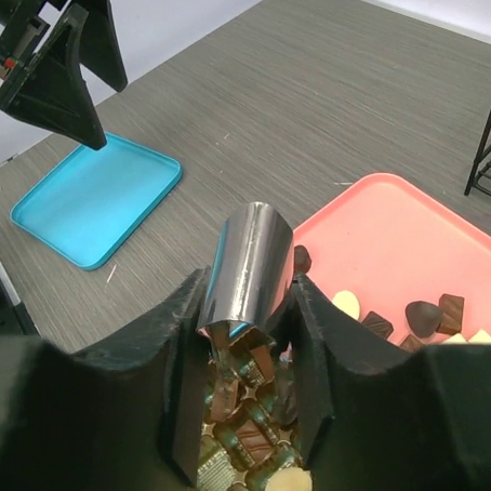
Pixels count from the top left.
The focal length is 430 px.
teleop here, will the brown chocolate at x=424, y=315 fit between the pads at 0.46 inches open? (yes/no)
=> no
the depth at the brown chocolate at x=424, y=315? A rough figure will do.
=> Approximately 15 inches.
